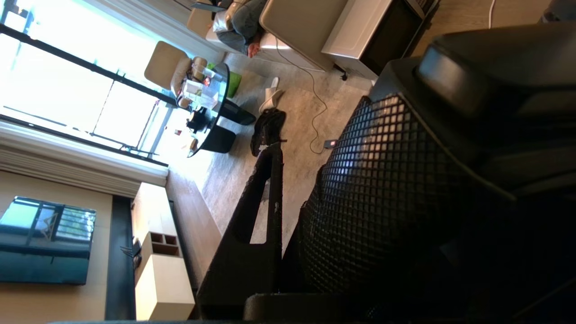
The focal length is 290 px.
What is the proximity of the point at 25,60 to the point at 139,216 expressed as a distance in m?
2.64

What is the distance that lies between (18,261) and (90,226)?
819mm

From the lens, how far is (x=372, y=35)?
145.3 cm

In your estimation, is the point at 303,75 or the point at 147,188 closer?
the point at 303,75

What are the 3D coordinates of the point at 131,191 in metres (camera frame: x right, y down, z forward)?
(-2.364, 0.408, 4.308)

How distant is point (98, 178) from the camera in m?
4.12

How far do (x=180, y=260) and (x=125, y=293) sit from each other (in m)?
0.57

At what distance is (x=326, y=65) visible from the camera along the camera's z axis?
183.1cm

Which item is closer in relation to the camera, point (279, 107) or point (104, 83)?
point (279, 107)

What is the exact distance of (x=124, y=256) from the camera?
10.242ft

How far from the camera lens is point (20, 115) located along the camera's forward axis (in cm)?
400.8

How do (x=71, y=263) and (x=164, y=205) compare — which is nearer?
(x=71, y=263)

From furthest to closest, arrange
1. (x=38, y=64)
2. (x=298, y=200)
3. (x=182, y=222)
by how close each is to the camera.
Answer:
(x=38, y=64), (x=182, y=222), (x=298, y=200)

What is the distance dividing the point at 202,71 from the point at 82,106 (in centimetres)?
244.5

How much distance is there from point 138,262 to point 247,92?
2086 millimetres

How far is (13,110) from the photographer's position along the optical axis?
396.4 cm

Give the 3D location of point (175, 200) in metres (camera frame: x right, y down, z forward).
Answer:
(-1.540, 0.482, 3.896)

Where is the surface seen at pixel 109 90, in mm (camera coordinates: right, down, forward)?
(-2735, -1129, 4363)

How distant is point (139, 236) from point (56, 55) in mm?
2750

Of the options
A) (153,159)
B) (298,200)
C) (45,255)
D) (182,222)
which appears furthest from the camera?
(153,159)

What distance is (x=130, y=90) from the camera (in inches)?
177.41

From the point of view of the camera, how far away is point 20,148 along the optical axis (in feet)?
12.04

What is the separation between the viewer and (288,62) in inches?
86.06
